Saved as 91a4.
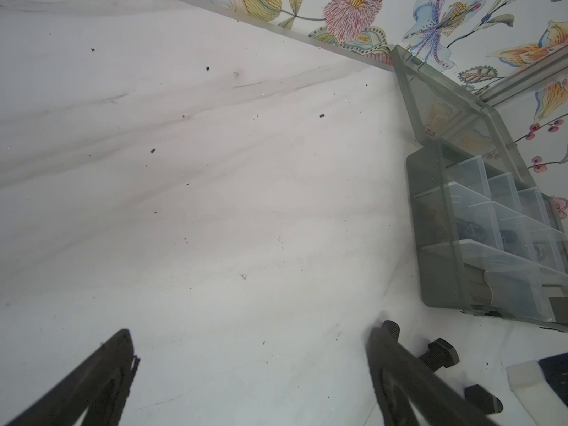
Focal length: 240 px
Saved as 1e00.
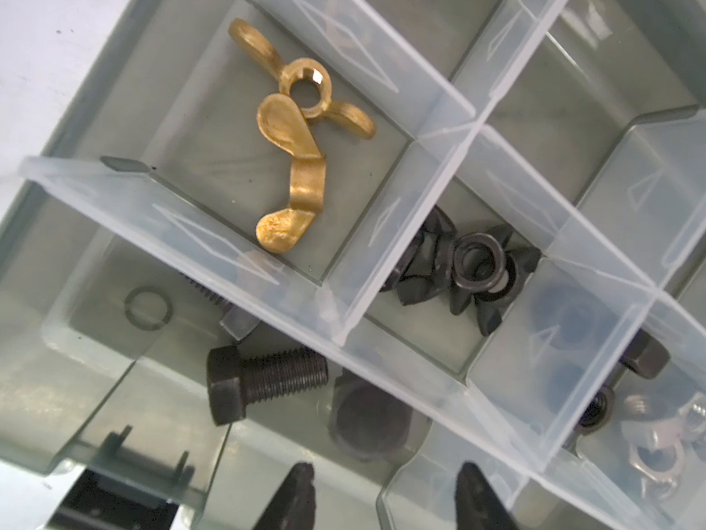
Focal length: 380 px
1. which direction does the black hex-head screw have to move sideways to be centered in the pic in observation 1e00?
right
